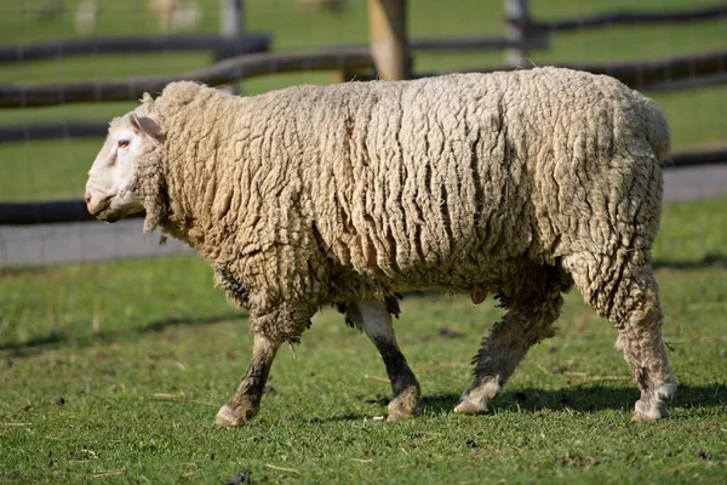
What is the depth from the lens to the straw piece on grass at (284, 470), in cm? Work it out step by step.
Edges: (265, 465), (299, 472)
Real size parallel to the image plane ≈ 15.8 cm
Apparent size = √((299 - 265)² + (472 - 465)²) = 35 px
Focal length ≈ 2270 px
Depth = focal length · real size / apparent size = 2270 · 15.8 / 35 = 1024.7 cm
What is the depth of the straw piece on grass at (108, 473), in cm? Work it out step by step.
Edges: (91, 475), (124, 471)
Real size parallel to the image plane ≈ 15.8 cm
Apparent size = √((124 - 91)² + (475 - 471)²) = 33 px
Depth = focal length · real size / apparent size = 2270 · 15.8 / 33 = 1086.8 cm
